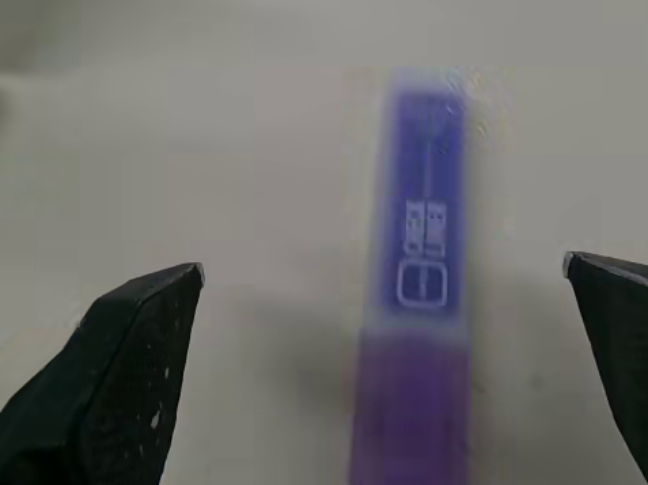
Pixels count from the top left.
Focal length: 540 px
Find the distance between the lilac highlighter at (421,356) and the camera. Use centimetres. It's about 12.7 cm away.
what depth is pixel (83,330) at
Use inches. Depth: 2.8 in.
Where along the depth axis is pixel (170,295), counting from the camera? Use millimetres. Roughly 86 mm.
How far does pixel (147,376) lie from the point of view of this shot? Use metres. It's about 0.075 m away.
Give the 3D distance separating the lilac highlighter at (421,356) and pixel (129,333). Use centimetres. My estimate is 7.6 cm.
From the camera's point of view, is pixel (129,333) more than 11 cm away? No.
